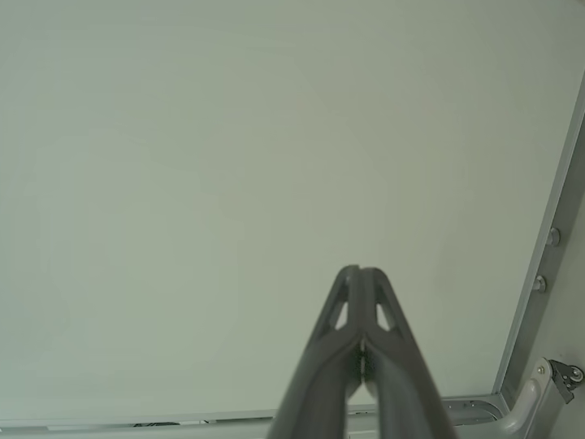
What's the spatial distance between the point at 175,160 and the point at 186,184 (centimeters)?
Estimated: 4.0 cm.

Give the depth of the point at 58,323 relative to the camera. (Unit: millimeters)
790 mm, roughly.

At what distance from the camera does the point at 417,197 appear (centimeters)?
65.9 cm.

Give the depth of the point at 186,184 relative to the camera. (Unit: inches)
Approximately 26.2 in.

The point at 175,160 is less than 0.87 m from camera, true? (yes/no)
Yes.

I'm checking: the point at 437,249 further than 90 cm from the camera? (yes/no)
No.

